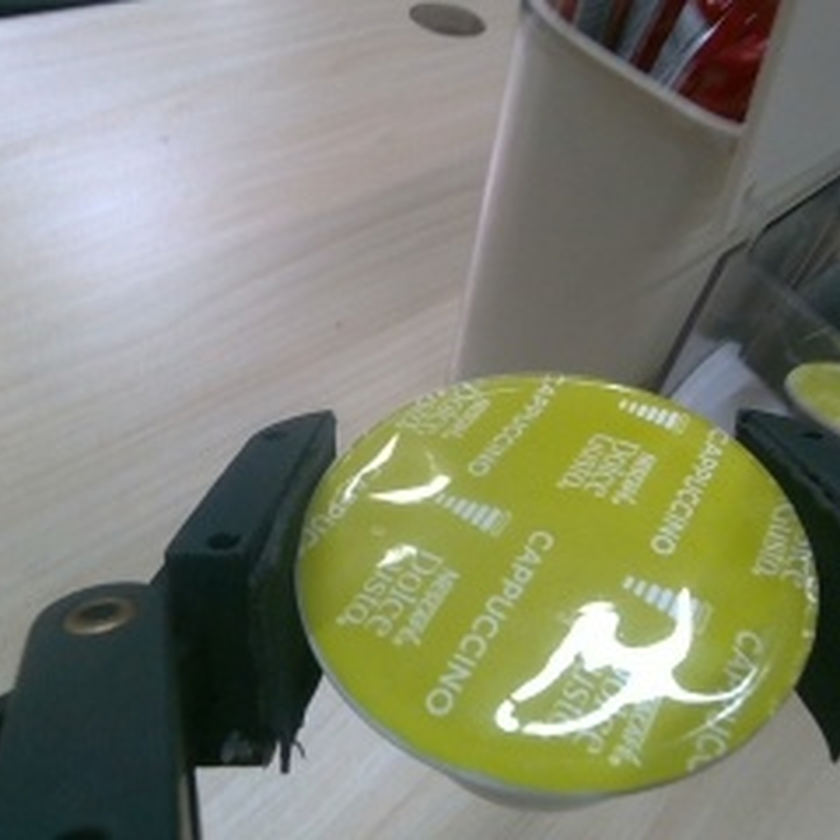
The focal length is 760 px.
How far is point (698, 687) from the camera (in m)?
0.06
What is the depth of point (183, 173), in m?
0.33
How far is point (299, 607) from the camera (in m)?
0.07
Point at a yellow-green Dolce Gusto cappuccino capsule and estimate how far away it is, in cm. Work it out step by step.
Location: (558, 586)
Edges: (299, 591), (813, 591)
Size in the image = 813 − 299 = 514 px
Physical size ≈ 4.8 cm
Distance = focal length × physical size / size in the image = 760 × 4.8 / 514 = 7.1 cm
